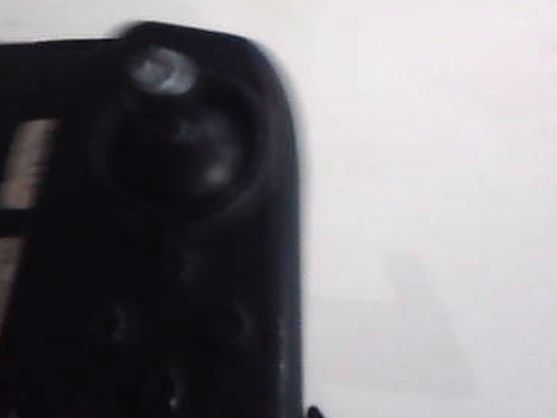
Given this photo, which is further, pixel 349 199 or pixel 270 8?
pixel 270 8

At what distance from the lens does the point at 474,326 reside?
0.450 feet

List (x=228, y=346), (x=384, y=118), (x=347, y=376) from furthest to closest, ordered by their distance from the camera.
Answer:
(x=384, y=118)
(x=347, y=376)
(x=228, y=346)

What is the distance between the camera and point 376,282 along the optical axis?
142 millimetres

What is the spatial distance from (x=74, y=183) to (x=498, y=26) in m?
0.109

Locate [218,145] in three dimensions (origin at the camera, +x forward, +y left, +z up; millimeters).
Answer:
(125, 11, 12)

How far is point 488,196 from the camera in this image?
0.489 ft

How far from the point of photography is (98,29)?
0.579 feet

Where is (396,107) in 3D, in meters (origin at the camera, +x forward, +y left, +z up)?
(0.160, -0.027, 0.023)

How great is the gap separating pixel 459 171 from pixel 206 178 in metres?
0.060

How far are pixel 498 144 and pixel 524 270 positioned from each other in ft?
0.096

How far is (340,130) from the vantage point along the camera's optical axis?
158 mm

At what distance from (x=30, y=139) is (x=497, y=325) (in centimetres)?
9.7

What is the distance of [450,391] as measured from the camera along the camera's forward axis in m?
0.132

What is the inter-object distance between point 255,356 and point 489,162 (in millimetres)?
76

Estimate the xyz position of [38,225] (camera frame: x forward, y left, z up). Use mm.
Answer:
(123, 44, -3)

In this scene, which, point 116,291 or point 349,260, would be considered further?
point 349,260

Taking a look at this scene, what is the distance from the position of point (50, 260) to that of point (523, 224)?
0.094 metres

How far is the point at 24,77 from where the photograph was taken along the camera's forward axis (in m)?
0.140

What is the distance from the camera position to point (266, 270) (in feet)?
0.372

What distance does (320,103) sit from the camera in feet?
0.532

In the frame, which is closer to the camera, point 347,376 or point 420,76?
point 347,376

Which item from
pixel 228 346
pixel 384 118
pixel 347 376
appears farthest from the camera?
pixel 384 118
